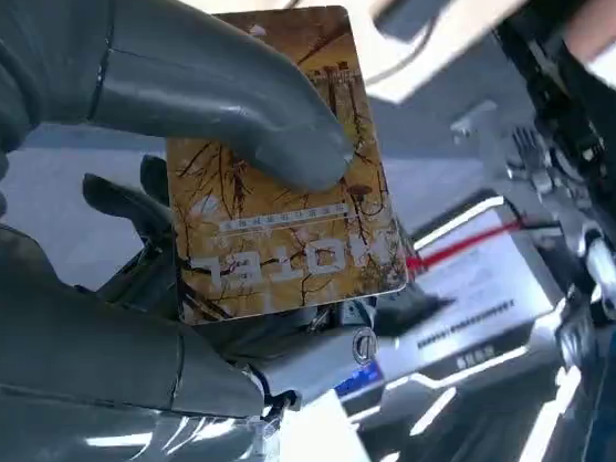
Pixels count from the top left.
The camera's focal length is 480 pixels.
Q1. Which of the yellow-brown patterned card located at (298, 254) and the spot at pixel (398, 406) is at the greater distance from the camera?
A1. the spot at pixel (398, 406)

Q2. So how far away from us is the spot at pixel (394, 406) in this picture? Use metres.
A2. 4.798 metres

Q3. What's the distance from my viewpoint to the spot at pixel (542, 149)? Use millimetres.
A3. 1832 millimetres

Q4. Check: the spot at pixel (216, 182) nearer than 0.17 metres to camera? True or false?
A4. true

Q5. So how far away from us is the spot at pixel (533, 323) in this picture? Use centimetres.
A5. 479.2 centimetres

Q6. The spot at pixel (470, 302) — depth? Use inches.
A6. 195.1 inches

